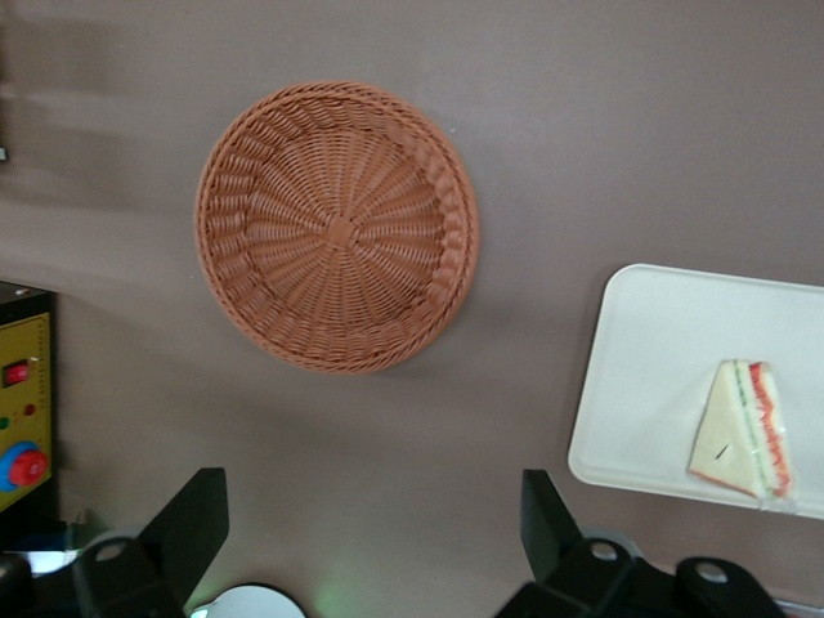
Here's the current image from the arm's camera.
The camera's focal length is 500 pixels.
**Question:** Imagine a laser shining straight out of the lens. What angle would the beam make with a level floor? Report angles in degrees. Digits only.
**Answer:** 75

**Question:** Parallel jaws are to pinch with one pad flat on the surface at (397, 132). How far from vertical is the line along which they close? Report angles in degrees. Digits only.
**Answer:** 64

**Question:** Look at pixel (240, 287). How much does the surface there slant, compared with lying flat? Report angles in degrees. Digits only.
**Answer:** 57

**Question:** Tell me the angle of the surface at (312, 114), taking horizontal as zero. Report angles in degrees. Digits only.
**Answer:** 60

